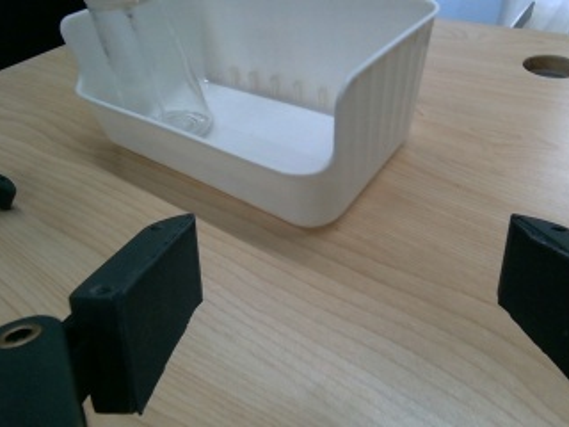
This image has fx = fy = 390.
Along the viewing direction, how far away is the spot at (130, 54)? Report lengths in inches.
10.3 in

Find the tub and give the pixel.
(367, 114)

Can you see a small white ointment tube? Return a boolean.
False

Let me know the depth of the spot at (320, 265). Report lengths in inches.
8.2 in

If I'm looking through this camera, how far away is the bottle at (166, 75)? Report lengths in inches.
11.0 in

